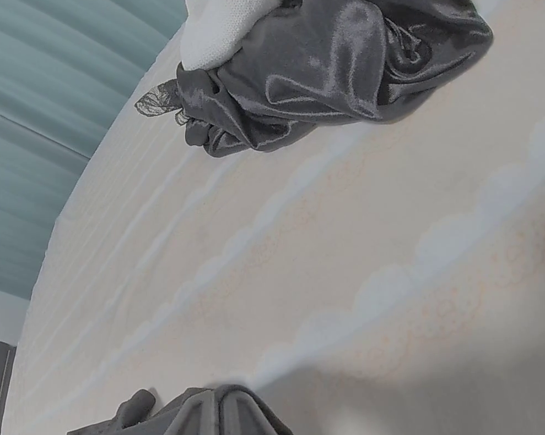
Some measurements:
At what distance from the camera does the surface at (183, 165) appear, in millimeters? It's roughly 280 mm from the lens.
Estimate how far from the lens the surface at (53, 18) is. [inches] The surface at (53, 18) sits about 36.0 in away.
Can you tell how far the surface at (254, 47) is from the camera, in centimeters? Its depth is about 17.5 cm.
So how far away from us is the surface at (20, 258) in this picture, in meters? 1.619 m, roughly.
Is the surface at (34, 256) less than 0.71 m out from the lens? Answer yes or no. no
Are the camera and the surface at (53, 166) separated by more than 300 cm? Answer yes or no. no
